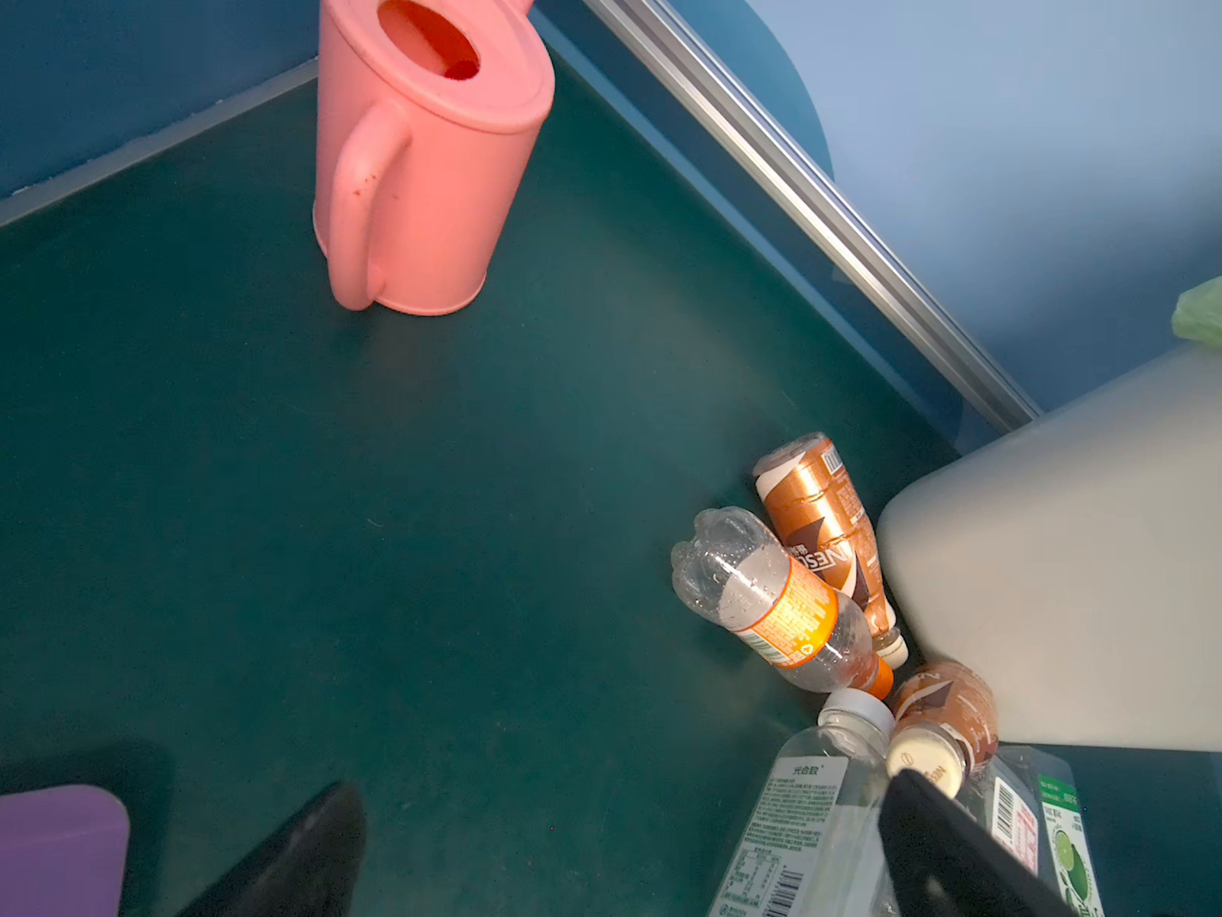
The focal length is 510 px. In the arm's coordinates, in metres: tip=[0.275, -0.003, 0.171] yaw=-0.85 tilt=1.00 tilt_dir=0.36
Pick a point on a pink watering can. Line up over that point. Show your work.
Pink watering can: pixel (437, 81)
Going straight down, the gripper lands at: (430, 774)
Offset right in the image ≈ -0.056 m
Offset up in the image ≈ 0.221 m
Image right, in the arm's axes = (cos(yaw), sin(yaw)) = (cos(-0.85), sin(-0.85)) = (0.660, -0.751)
Image up, in the arm's axes = (-sin(yaw), cos(yaw)) = (0.751, 0.660)
Move = offset right × image right + offset up × image up = -0.056 × (0.660, -0.751) + 0.221 × (0.751, 0.660) = (0.129, 0.188) m
Target = tip + move = (0.275, -0.003) + (0.129, 0.188) = (0.404, 0.185) m
Length of the move = √(0.129² + 0.188²) = 0.228 m
Lined up before moving (within 0.02 m)? 0.228 ≥ 0.02, so no
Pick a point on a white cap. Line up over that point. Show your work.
White cap: pixel (920, 750)
Going straight down, the gripper lands at: (430, 774)
Offset right in the image ≈ 0.215 m
Offset up in the image ≈ 0.008 m
Image right, in the arm's axes = (cos(yaw), sin(yaw)) = (cos(-0.85), sin(-0.85)) = (0.660, -0.751)
Image up, in the arm's axes = (-sin(yaw), cos(yaw)) = (0.751, 0.660)
Move = offset right × image right + offset up × image up = 0.215 × (0.660, -0.751) + 0.008 × (0.751, 0.660) = (0.148, -0.156) m
Target = tip + move = (0.275, -0.003) + (0.148, -0.156) = (0.423, -0.159) m
Length of the move = √(0.148² + (-0.156)²) = 0.215 m
Lined up before moving (within 0.02 m)? 0.215 ≥ 0.02, so no
